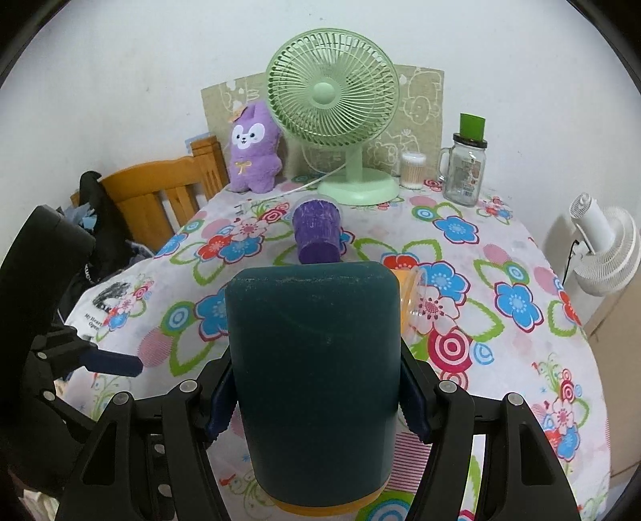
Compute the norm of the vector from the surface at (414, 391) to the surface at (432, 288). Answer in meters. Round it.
0.24 m.
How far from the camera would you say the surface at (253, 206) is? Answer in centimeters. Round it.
50 cm.
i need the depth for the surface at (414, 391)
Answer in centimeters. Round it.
8 cm.
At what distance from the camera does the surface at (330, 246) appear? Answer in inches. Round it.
12 in.
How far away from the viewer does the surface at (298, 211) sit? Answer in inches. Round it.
13 in.
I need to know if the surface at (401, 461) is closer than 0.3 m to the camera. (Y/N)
Y.
